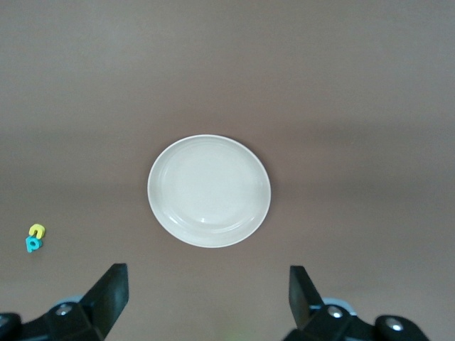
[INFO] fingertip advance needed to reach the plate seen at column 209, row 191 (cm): 30.0
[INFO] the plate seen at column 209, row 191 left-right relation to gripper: left
